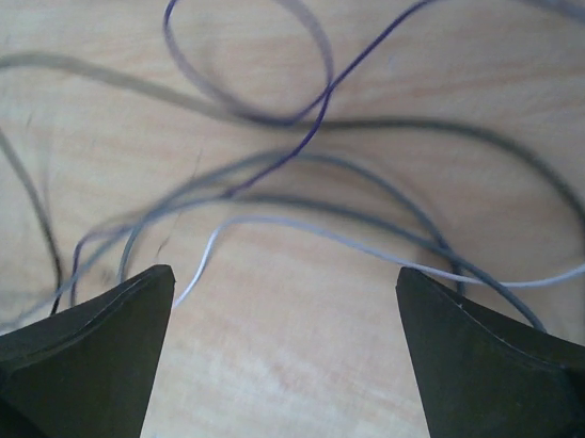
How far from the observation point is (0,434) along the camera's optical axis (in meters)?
0.06

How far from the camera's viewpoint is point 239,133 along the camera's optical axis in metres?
0.18

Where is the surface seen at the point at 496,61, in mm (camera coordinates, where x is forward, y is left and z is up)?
(135, -66, 51)

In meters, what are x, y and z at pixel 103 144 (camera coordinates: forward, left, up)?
(0.214, 0.096, 0.038)

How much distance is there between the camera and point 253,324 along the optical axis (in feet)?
0.61

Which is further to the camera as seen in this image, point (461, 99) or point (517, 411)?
point (461, 99)

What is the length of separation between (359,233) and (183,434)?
141 millimetres

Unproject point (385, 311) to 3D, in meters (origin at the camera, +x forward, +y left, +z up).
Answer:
(0.159, -0.036, -0.035)

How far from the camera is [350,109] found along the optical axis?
0.515 ft

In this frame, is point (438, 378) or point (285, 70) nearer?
point (438, 378)

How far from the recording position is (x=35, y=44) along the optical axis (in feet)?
0.75

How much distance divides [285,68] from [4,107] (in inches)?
7.20

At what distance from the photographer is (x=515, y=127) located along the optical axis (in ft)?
0.44

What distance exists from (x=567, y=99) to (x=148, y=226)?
17.9 cm

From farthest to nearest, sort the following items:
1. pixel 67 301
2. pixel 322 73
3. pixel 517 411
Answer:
pixel 67 301, pixel 322 73, pixel 517 411

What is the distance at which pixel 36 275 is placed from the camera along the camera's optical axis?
0.25 m

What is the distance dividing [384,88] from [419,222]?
0.163ft

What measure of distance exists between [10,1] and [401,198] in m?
0.24

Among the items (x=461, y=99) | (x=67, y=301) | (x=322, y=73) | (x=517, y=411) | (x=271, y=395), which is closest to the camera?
(x=517, y=411)

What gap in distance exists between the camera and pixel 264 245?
0.18m

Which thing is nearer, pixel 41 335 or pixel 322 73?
pixel 41 335

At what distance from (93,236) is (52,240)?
3.4 centimetres

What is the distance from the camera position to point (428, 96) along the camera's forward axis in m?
0.14
